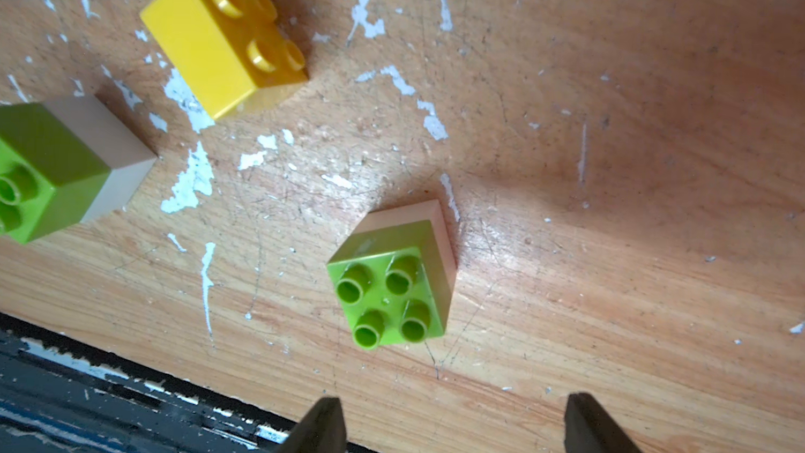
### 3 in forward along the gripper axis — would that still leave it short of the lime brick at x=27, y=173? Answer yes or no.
No.

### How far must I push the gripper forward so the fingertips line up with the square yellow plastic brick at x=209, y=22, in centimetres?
4.7 cm.

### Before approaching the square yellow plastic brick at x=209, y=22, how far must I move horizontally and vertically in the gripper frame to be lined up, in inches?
Left 2.7 in, then up 3.4 in.

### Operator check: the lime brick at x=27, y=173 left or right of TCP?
Left.

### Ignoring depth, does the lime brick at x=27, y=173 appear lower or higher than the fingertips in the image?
Higher.

